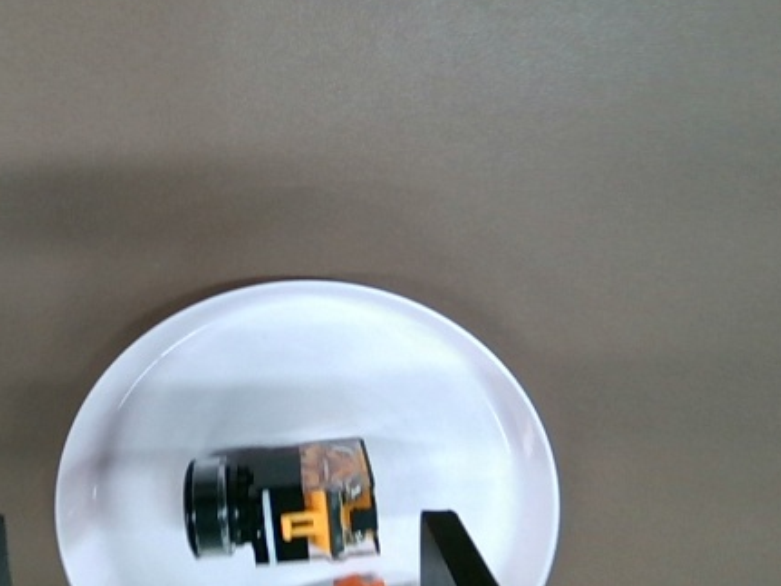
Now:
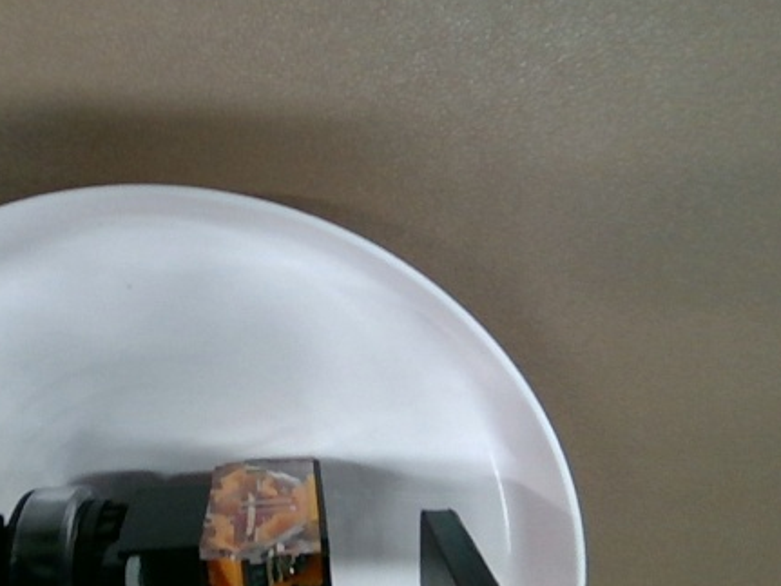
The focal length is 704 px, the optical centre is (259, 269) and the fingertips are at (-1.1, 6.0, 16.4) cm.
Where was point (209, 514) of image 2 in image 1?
[302, 468]
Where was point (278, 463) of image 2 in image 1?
[338, 441]
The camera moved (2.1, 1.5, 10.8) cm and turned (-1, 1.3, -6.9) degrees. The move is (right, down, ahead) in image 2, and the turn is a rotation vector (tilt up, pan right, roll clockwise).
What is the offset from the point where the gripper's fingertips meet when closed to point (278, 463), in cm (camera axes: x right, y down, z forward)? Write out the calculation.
Same point in image 1: (338, 441)
Lens distortion: too large to triangulate
Estimated depth ≈ 15.6 cm
Right of the camera = (x − centre x) × depth / focal length = (278 − 259) × 15.6 / 704 = 0.4 cm
Down from the camera = (y − centre y) × depth / focal length = (463 − 269) × 15.6 / 704 = 4.3 cm
From the fingertips = (right, down, depth) − fingertips = (0.4, 4.3, 15.6) − (-1.1, 6.0, 16.4) = (1.5, -1.7, -0.8) cm
Between the fingers? maybe
